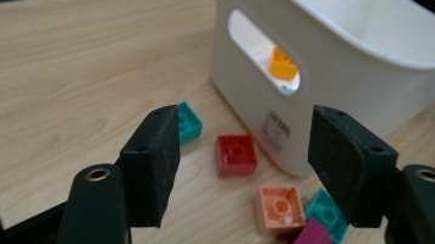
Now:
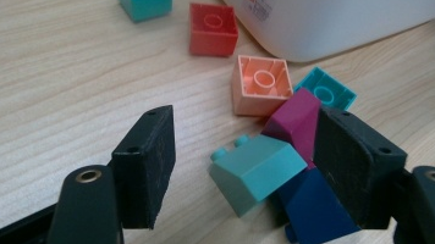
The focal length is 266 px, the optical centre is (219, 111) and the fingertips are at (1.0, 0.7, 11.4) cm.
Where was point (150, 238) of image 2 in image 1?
out of view
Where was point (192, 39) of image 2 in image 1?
[221, 168]
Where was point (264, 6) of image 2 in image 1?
[277, 143]
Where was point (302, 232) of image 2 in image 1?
out of view
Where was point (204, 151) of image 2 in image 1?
out of view
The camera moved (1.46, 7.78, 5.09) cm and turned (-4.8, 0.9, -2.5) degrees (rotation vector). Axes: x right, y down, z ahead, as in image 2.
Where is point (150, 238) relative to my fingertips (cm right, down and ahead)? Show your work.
Same point in image 1: out of view, so can't triangulate
Depth by eye ≈ 12.3 cm
Right of the camera = (x − centre x) × depth ÷ focal length = (150 − 219) × 12.3 ÷ 266 = -3.2 cm
Down from the camera = (y − centre y) × depth ÷ focal length = (238 − 111) × 12.3 ÷ 266 = 5.9 cm
Offset = (right, down, depth) − fingertips = (-3.2, 5.9, 12.3) − (1.0, 0.7, 11.4) = (-4.2, 5.2, 0.9) cm
Is that point where the fingertips would close? no
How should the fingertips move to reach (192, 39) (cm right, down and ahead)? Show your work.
Same point in image 1: (221, 168)
Lens distortion: small
With the camera's turn undone = (221, 168) rotated by (4.8, -0.9, 2.5) degrees = (215, 145)
Disparity in y = 145 − 39 = 106 px
Pixels from centre = 145 − 111 = 34 px
Depth = (focal length × move down − pixels from centre × move ahead) ÷ disparity = (266 × 7.78 − 34 × 5.09) ÷ 106 = (2069.48 − 173.06) ÷ 106 = 1896.42 ÷ 106 = 17.9 cm
Right of the camera = (x − centre x) × depth ÷ focal length = (192 − 219) × 17.9 ÷ 266 = -1.8 cm
Down from the camera = (y − centre y) × depth ÷ focal length = (39 − 111) × 17.9 ÷ 266 = -4.8 cm
Offset = (right, down, depth) − fingertips = (-1.8, -4.8, 17.9) − (1.0, 0.7, 11.4) = (-2.8, -5.5, 6.5) cm
Is that point where the fingertips would close? no
